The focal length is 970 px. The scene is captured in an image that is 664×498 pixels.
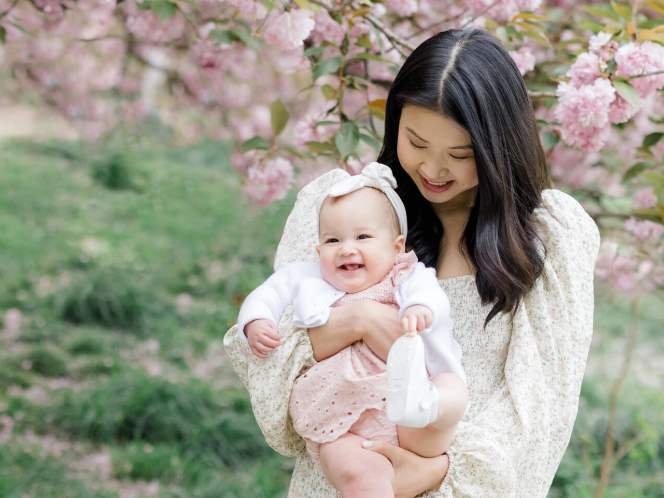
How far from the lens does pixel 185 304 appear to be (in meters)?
6.01

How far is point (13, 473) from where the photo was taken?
3.60m

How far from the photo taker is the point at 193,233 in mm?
7342

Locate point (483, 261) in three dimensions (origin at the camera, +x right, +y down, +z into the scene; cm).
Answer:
(25, 2, 161)

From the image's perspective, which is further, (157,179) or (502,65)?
(157,179)

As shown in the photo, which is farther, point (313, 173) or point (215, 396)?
point (215, 396)

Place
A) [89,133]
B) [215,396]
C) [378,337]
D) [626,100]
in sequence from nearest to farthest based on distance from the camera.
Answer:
[378,337], [626,100], [215,396], [89,133]

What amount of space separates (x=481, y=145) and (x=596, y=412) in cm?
377

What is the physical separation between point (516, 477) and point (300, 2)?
995mm

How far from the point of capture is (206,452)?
411 centimetres

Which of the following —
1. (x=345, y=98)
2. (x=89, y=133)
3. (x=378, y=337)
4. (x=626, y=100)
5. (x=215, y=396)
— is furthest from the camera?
(x=89, y=133)

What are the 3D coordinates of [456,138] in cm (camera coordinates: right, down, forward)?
(21, -19, 161)

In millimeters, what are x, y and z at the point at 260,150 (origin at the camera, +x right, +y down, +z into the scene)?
(-190, -263, 2582)

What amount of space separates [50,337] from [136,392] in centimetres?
107

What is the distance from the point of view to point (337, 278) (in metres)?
1.58

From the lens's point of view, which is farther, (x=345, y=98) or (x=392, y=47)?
(x=345, y=98)

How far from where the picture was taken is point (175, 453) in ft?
13.2

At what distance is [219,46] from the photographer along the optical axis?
3.00 meters

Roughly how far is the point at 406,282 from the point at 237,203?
6849 mm

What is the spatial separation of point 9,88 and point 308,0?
18.8 feet

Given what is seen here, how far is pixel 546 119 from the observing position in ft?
8.04

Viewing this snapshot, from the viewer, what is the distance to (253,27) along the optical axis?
2.29m

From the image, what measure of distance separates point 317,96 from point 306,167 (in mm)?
373
